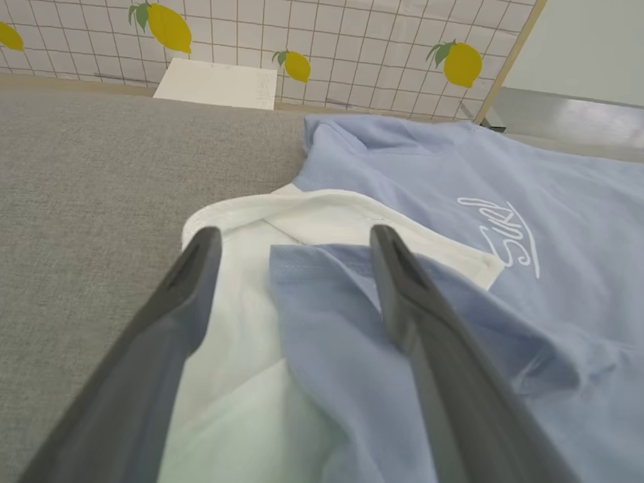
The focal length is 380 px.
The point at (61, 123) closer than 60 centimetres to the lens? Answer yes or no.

Yes.

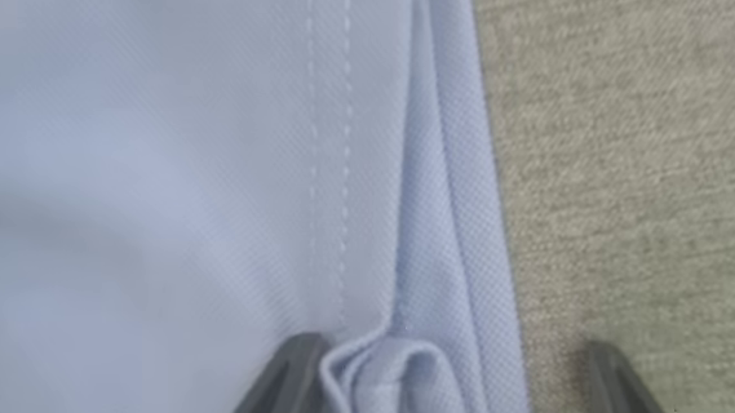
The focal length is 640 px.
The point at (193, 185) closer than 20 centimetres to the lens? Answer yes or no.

Yes.

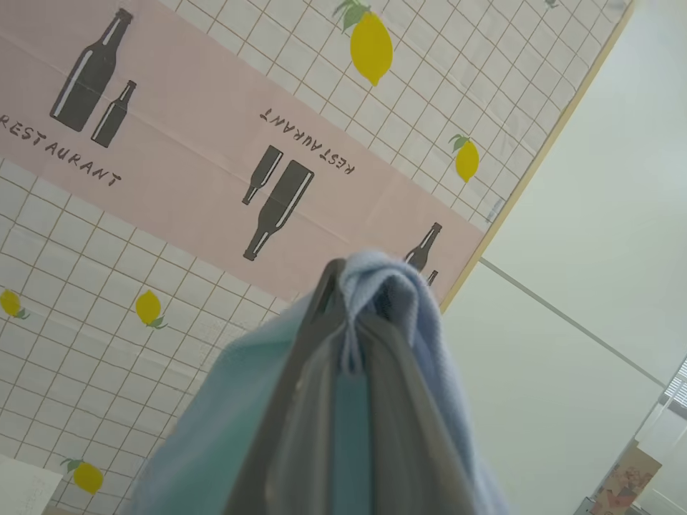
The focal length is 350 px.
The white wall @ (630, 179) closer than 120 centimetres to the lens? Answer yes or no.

Yes.

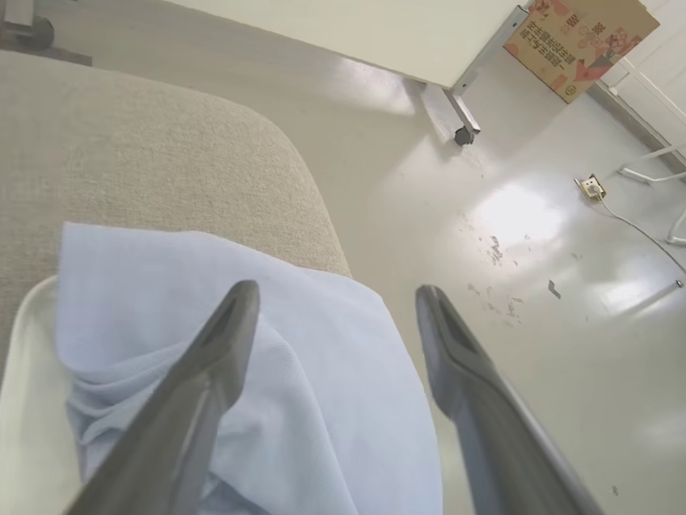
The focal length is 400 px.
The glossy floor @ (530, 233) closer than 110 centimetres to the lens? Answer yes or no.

No.

